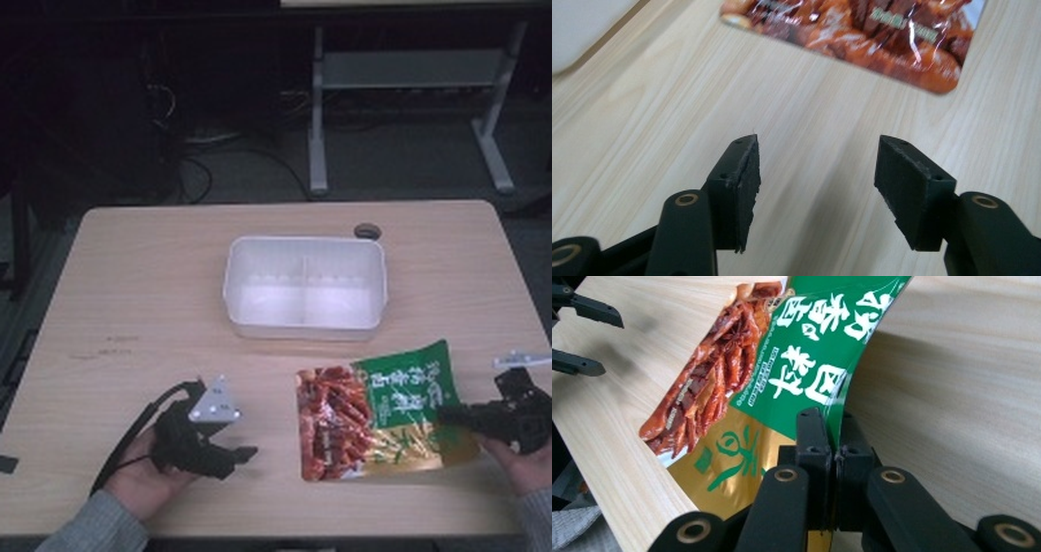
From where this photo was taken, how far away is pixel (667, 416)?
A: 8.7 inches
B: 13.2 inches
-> A
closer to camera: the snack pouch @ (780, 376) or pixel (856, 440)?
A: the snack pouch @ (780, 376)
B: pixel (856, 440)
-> B
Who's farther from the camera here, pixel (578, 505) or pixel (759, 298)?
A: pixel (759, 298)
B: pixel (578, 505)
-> B
